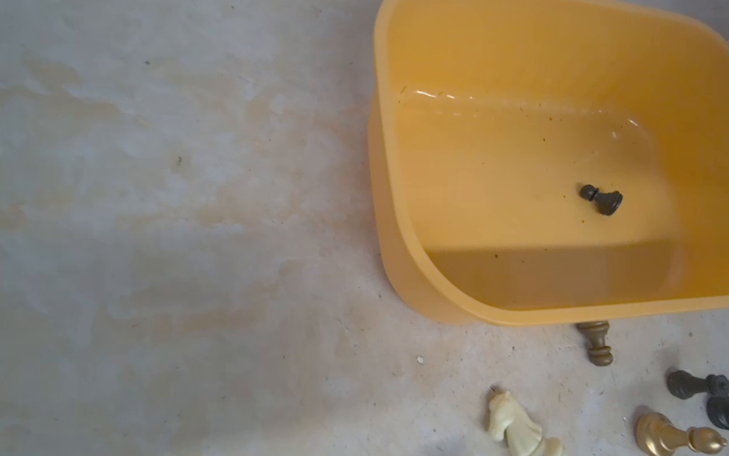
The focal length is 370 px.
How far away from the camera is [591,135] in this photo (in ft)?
0.90

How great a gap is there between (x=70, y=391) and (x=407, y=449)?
0.15m

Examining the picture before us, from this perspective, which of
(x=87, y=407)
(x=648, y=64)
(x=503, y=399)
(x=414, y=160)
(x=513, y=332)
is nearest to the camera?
(x=87, y=407)

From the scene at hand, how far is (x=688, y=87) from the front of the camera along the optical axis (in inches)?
10.05

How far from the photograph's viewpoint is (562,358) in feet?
0.70

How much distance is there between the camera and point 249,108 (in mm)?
221

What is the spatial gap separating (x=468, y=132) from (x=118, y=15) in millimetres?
208

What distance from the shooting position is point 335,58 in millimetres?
247

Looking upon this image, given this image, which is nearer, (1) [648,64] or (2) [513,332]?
(2) [513,332]

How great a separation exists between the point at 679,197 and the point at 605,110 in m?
0.08

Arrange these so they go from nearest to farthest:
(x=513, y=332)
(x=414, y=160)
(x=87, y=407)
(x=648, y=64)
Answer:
(x=87, y=407) < (x=513, y=332) < (x=414, y=160) < (x=648, y=64)

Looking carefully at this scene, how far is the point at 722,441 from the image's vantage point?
0.17m

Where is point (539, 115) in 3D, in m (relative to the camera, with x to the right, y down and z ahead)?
(0.121, -0.070, 0.268)

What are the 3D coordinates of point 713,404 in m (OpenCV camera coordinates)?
(0.224, 0.106, 0.222)

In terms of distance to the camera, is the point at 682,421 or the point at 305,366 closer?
the point at 305,366

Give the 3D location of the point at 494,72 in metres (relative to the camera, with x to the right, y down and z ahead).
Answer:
(0.080, -0.087, 0.244)

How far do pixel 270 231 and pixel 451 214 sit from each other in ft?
0.34

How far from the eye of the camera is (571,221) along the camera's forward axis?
0.24 meters

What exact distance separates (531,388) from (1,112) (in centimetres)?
30.0

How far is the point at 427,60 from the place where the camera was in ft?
0.75

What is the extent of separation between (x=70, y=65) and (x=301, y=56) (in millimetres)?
119

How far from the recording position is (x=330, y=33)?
253 millimetres

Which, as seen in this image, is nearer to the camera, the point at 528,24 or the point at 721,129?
the point at 528,24
